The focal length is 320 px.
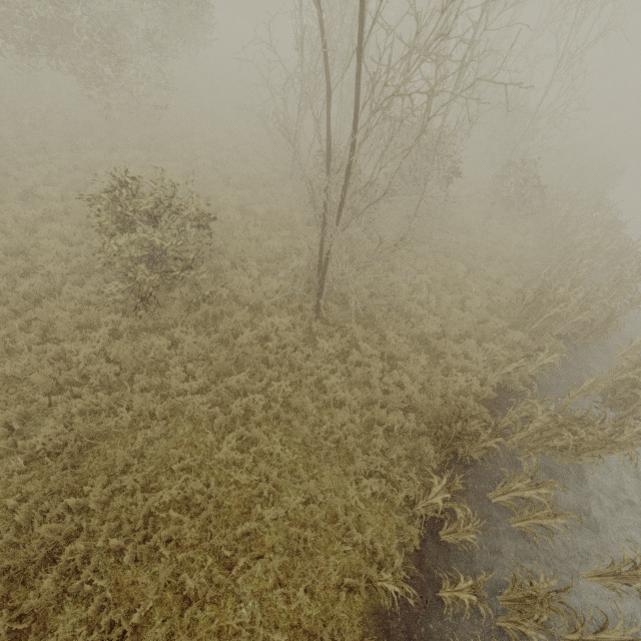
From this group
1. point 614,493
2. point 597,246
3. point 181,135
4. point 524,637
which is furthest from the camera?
point 181,135

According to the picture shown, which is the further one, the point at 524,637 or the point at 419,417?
the point at 419,417

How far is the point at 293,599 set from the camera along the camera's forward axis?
509 centimetres

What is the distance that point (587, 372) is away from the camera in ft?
32.6

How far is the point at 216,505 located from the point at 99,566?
71.0 inches

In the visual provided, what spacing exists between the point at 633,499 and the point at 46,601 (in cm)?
1142

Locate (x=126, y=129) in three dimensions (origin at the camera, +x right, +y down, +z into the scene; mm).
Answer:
(-8858, -8720, 14648)

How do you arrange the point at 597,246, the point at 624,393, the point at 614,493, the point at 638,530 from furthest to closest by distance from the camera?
the point at 597,246 > the point at 624,393 > the point at 614,493 > the point at 638,530

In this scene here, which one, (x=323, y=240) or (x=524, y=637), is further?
(x=323, y=240)

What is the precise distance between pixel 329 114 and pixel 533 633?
9571mm

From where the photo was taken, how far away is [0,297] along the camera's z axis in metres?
7.53

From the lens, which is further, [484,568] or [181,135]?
[181,135]

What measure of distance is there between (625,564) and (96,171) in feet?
57.7

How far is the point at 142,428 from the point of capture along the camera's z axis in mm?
6152

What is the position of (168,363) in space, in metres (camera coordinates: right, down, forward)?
(-3.45, 0.97, 7.28)

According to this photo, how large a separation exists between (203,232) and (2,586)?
6.87m

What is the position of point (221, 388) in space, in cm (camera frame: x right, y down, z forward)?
(-218, 150, 709)

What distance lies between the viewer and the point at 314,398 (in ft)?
24.7

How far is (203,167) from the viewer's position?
1276cm

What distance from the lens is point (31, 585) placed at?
15.3 ft

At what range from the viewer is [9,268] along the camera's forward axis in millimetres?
7848

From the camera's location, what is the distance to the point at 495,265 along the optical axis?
483 inches

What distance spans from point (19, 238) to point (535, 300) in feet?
48.8
